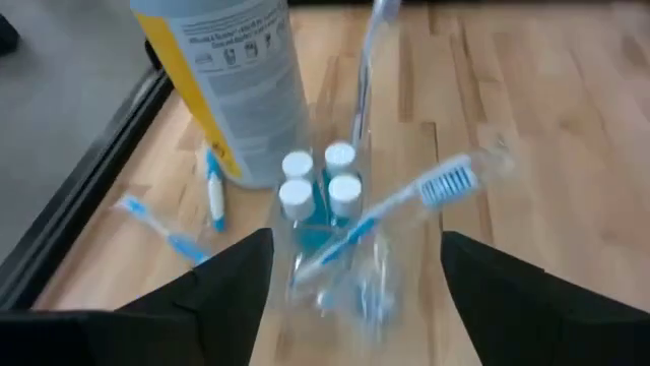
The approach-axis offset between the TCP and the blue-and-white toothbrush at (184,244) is 172 mm.
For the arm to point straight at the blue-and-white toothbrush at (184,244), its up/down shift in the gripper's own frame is 100 mm down.
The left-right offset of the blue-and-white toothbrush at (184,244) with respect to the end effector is 145 mm to the left.
